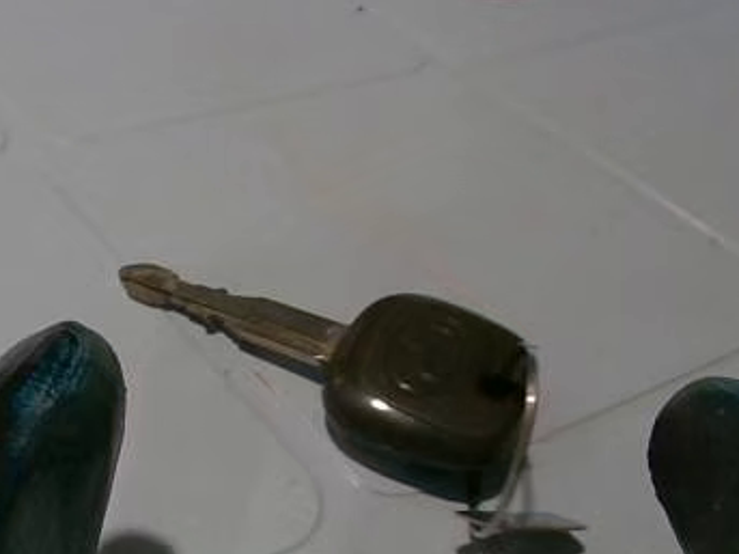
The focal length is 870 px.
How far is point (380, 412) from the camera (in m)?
0.137
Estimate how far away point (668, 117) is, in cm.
22.8
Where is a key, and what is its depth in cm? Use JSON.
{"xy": [423, 378], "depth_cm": 14.0}
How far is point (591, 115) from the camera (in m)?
0.225
